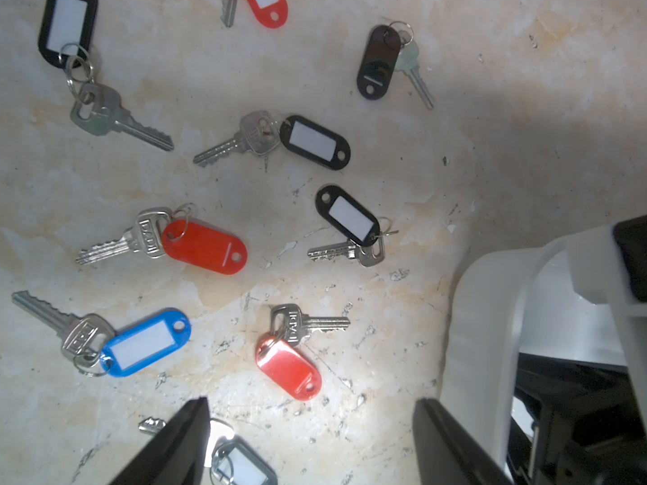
Report the distance the blue tag at (x=158, y=336) lies ahead of the fingertips along the gripper's heading. I need it in centimeters. Digits only. 6.8
how far in front of the tool tip is the small silver metal key at (x=108, y=119), along the approach
I need it in centimeters. Digits only. 11.6
Give the horizontal offset in the image from the fingertips to the black-tagged key at (x=305, y=137). I need it in centimeters. Digits only. Use signs: + is left. 1.0
Gripper-to-small silver metal key at (x=108, y=119) alignment offset, please. I need it in centimeters. Digits only. Use signs: + is left and down. 11.9, -6.9
Camera view: the blue tag at (x=158, y=336) left or right of the gripper? left
Distance from the jaw tips to the black-tagged key at (x=305, y=137) along the approach axis? I need it in centimeters. Digits only. 13.8
